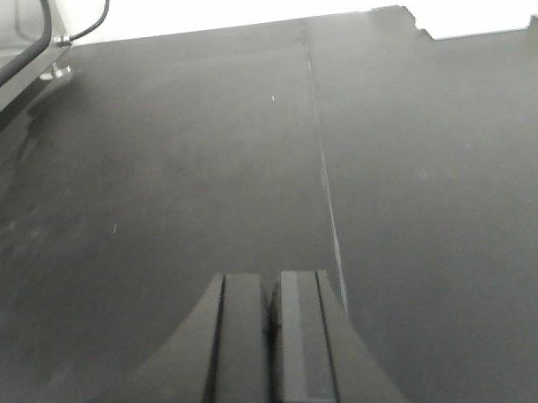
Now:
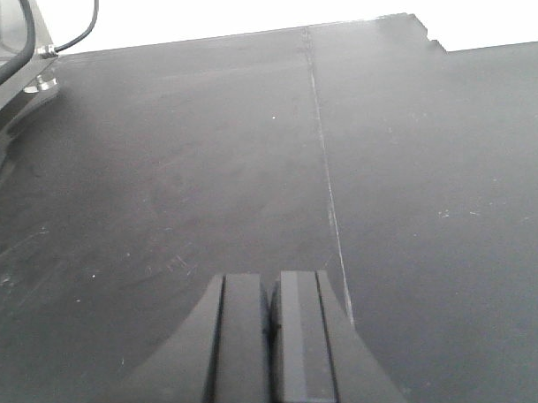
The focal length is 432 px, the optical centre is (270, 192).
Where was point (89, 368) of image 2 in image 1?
[116, 295]
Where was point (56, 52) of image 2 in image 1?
[70, 41]
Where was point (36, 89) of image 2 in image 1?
[51, 76]
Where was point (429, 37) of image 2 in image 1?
[418, 26]
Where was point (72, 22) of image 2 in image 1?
[83, 14]
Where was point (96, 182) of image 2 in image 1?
[113, 154]
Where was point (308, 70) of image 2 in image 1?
[305, 57]
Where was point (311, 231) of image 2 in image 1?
[305, 190]
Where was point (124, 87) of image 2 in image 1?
[133, 73]
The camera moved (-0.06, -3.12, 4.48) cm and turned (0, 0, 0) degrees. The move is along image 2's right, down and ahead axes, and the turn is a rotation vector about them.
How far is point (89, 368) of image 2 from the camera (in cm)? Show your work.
Same point in image 1: (116, 295)
Lens distortion: small
Without the rotation = (116, 295) rotated by (0, 0, 0) degrees = (116, 295)
Parallax in y = 295 - 368 = -73 px
Pixels from centre = 295 - 192 = 103 px
Depth = (focal length * move down - pixels from centre * move ahead) / parallax = (432 * (-3.12) - 103 * 4.48) / (-73) = (-1347.84 - 461.44) / (-73) = -1809.28 / (-73) = 24.8 cm
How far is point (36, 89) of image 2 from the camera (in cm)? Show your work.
Same point in image 1: (51, 76)
Lens distortion: small
Without the rotation = (51, 76) rotated by (0, 0, 0) degrees = (51, 76)
Parallax in x = 51 - 36 = 15 px
Pixels from centre = 51 - 270 = -219 px
Depth = (focal length * move right - pixels from centre * move ahead) / parallax = (432 * (-0.06) - (-219) * 4.48) / 15 = (-25.92 - (-981.12)) / 15 = 955.2 / 15 = 63.7 cm
